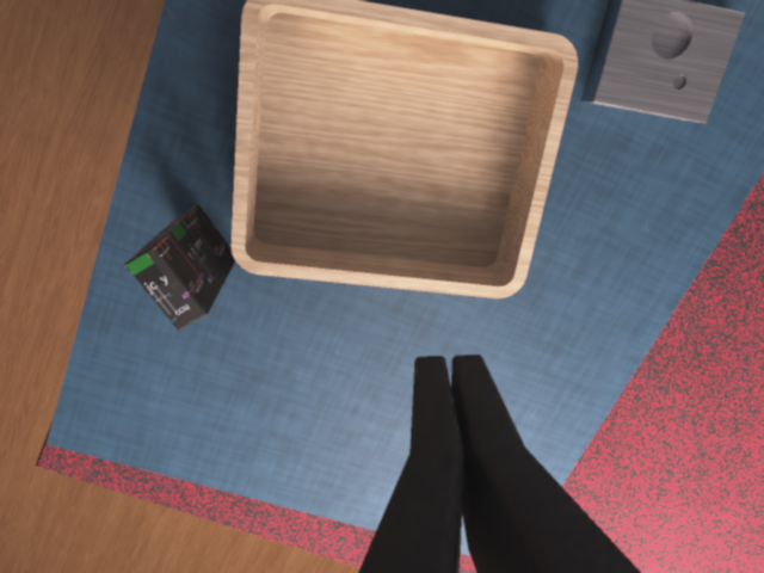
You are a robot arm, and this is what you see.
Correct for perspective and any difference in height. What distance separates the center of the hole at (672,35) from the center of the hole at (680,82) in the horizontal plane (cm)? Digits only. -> 2.5
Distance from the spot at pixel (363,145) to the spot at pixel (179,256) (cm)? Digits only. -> 11.7
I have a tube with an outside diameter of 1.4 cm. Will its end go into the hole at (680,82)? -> no
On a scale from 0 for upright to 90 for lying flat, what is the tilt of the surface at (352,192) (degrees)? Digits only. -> 90
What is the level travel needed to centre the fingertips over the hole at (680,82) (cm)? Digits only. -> 17.9
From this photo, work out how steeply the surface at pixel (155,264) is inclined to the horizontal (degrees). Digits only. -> 0
